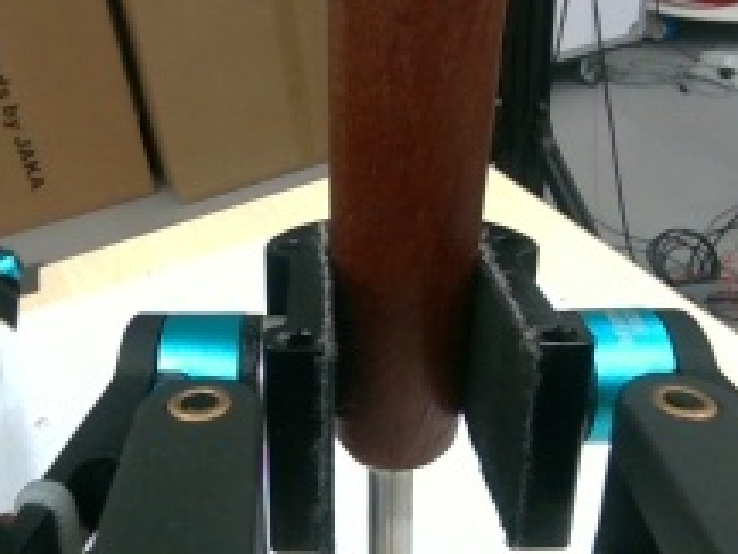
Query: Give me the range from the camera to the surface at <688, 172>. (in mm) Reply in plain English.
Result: Along the camera's viewing axis, the surface at <688, 172> is 1984 mm out.
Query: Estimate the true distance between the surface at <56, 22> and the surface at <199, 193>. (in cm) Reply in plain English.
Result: From the surface at <56, 22> to the surface at <199, 193> it is 56.3 cm.
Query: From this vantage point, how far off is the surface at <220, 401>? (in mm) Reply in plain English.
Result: From where the picture was taken, the surface at <220, 401> is about 68 mm away.
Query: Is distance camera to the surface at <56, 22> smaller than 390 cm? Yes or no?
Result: yes
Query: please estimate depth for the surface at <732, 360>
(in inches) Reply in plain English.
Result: The distance between the lens and the surface at <732, 360> is 19.2 in.
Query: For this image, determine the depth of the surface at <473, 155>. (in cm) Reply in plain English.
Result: From the viewpoint of this photo, the surface at <473, 155> is 8.6 cm away.
